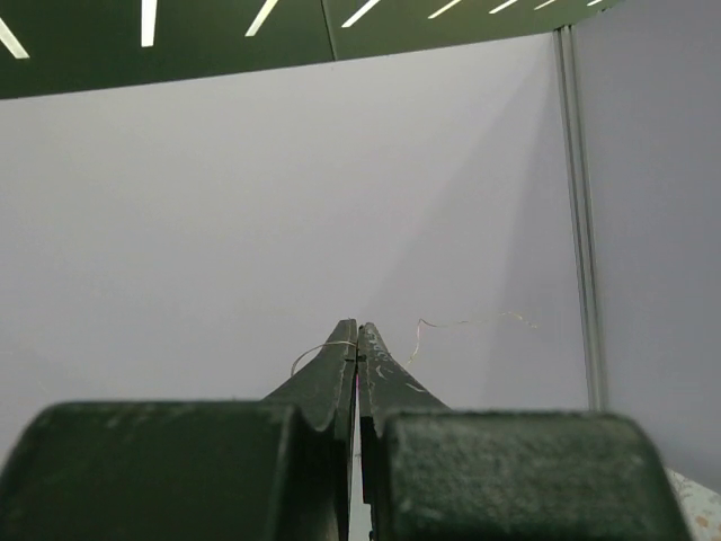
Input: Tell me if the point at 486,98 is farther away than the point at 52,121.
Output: Yes.
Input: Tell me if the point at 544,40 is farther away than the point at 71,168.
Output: Yes.
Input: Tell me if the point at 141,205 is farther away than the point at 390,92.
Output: No.
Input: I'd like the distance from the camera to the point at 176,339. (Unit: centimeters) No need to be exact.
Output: 67
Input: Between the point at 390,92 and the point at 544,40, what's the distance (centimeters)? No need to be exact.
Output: 38
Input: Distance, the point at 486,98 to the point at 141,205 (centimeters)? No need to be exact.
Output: 65
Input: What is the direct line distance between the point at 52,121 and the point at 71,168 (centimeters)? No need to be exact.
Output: 6
